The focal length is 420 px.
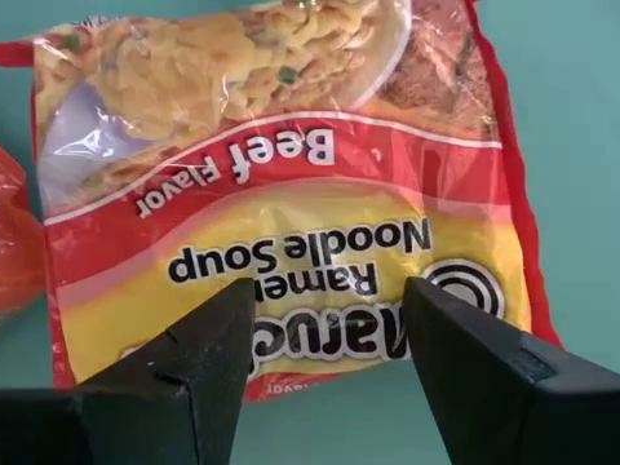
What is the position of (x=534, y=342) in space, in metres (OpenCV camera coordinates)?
(0.038, 0.019, 0.073)

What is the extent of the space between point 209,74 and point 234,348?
0.063m

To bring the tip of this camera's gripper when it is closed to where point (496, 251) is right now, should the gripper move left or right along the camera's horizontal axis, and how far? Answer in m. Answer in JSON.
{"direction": "right", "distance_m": 0.037}

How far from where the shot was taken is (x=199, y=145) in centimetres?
9.7

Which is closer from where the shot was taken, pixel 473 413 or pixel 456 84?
pixel 473 413

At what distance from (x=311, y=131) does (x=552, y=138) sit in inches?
3.37

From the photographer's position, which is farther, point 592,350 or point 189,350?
point 592,350

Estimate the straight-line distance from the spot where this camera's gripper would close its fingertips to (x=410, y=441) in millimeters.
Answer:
52

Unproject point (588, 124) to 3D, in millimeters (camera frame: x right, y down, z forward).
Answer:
(89, -35, 136)

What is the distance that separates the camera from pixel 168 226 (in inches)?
3.89

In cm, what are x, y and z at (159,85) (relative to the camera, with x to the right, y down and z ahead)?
(-3.6, -3.5, 9.8)

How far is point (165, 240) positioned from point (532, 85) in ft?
0.403

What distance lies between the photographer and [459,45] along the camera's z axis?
0.339ft

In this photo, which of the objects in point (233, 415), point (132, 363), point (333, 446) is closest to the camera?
point (132, 363)

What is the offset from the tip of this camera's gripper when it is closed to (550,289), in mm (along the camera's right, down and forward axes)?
(67, -1, 22)

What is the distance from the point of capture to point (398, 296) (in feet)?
0.336

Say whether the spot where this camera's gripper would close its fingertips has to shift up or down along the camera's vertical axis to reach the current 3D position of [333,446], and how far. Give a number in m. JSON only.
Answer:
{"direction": "down", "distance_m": 0.045}

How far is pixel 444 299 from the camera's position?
0.305 feet

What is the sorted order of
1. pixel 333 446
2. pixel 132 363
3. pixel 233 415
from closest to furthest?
pixel 132 363 < pixel 233 415 < pixel 333 446

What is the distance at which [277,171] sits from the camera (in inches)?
3.90

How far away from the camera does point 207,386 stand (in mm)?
65

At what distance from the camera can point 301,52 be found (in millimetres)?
99

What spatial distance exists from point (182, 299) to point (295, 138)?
46 millimetres

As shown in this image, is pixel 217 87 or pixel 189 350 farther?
pixel 217 87

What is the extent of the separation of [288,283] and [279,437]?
0.180 feet

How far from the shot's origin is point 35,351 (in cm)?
12.6

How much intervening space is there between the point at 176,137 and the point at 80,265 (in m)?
0.038
